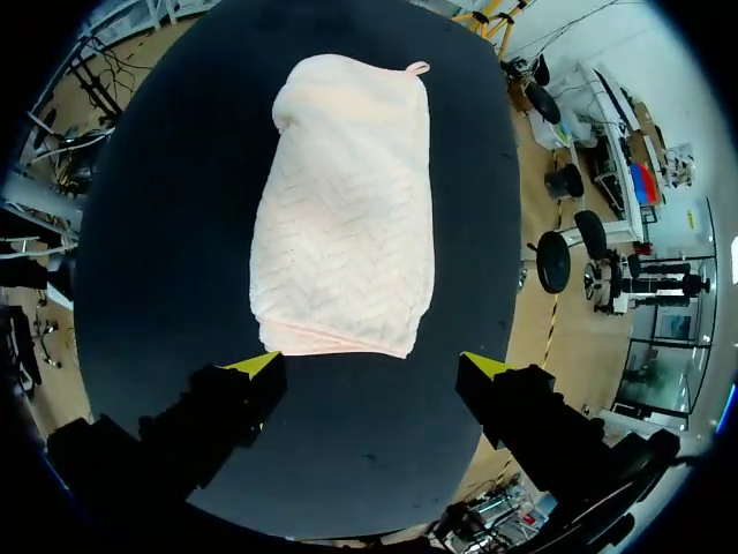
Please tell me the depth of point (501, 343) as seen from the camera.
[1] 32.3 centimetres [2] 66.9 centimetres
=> 1
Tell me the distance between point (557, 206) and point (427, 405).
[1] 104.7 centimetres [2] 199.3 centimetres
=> 2
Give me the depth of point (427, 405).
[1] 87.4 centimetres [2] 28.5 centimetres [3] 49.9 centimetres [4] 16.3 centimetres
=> 2
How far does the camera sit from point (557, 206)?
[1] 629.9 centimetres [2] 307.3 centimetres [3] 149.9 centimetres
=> 3
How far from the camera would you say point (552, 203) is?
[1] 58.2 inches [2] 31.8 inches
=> 1
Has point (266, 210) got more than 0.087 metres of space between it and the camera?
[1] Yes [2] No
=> 1
